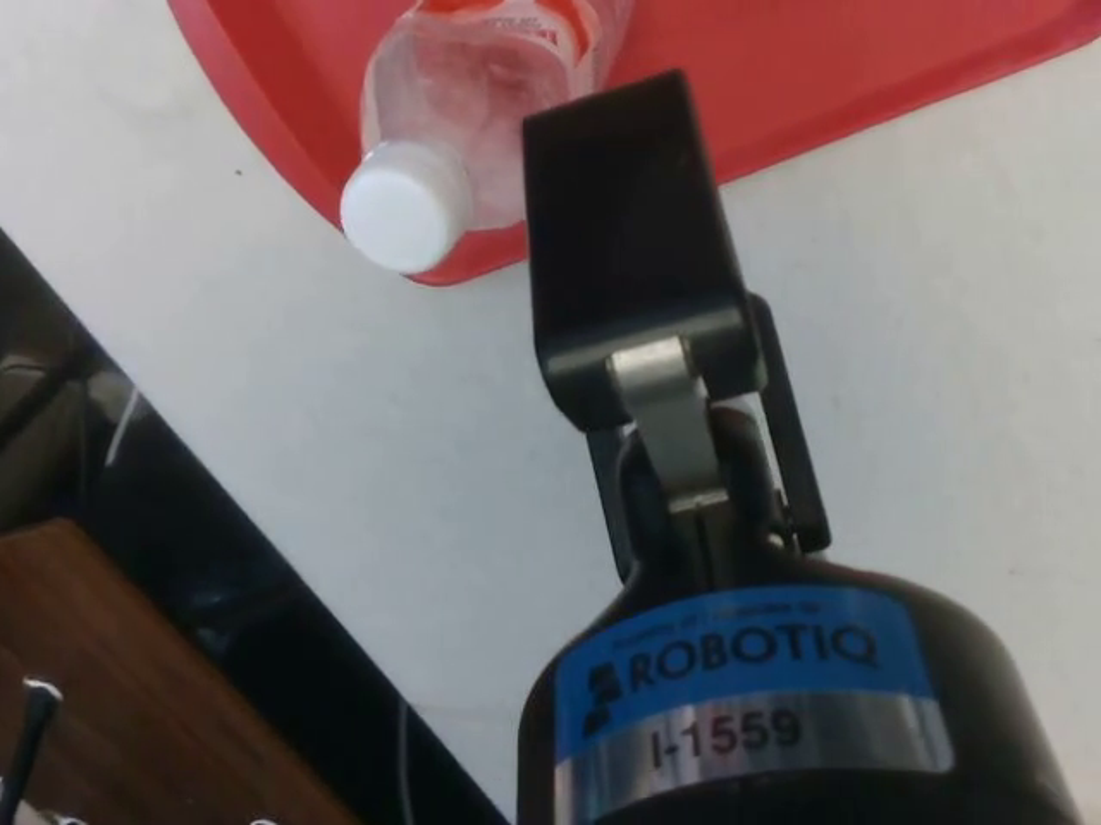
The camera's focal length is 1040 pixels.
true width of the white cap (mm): 31
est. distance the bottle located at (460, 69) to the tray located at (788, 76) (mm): 205
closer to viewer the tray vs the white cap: white cap
